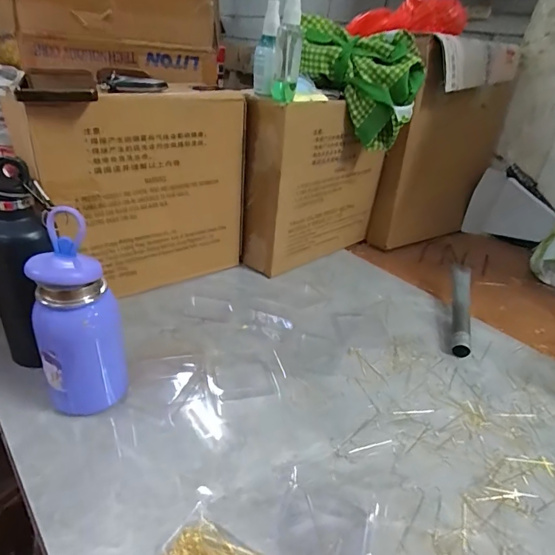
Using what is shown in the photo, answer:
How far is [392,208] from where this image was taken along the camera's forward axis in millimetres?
829

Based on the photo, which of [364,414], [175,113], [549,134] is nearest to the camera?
[364,414]

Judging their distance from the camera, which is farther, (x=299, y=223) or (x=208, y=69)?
(x=208, y=69)

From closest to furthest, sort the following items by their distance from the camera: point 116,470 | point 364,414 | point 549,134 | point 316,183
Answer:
1. point 116,470
2. point 364,414
3. point 316,183
4. point 549,134

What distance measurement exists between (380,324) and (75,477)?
0.426m

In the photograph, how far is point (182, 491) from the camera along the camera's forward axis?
36.6 cm

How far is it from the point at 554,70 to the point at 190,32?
2.446ft

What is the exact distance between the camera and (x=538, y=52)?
0.850 metres

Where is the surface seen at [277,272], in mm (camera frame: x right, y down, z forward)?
(0, -9, 722)

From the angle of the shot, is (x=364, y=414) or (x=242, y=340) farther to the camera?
(x=242, y=340)

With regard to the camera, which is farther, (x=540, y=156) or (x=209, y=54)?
(x=540, y=156)

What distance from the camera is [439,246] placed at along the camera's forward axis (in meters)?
0.842

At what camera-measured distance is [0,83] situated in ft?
1.910

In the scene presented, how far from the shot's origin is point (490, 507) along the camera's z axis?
0.382 metres

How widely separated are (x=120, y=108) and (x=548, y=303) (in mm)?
754

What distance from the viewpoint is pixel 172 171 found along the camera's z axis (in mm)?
589

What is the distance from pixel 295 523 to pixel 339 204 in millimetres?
536

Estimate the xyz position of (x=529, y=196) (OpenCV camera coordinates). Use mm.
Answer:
(559, -180, 929)

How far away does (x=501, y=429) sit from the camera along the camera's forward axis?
464 mm

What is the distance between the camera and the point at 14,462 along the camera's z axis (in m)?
0.383

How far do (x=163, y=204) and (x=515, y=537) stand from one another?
55.0cm

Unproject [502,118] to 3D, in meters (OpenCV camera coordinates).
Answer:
(0.501, -0.354, 0.933)

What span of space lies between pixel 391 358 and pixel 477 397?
4.31 inches
